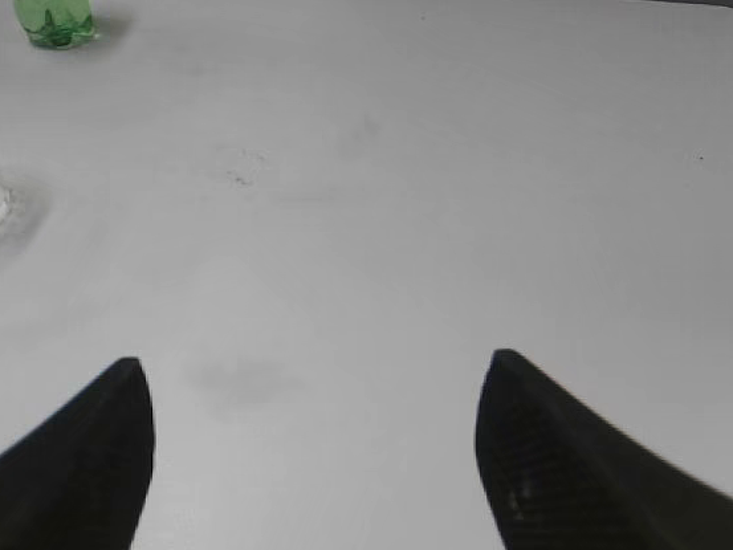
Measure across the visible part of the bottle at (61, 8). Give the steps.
Real size ≈ 5.9 cm
Edge pixels: (18, 18), (88, 2)
Apparent size = √((88 - 18)² + (18 - 2)²) = 72 px
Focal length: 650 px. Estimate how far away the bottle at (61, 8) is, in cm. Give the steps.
Depth = focal length × real size / apparent size = 650 × 5.9 / 72 = 53.3 cm
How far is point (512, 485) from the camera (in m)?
0.107
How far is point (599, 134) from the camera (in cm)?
48.8
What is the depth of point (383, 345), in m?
0.373
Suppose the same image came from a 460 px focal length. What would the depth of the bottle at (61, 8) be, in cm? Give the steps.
Depth = focal length × real size / apparent size = 460 × 5.9 / 72 = 37.7 cm
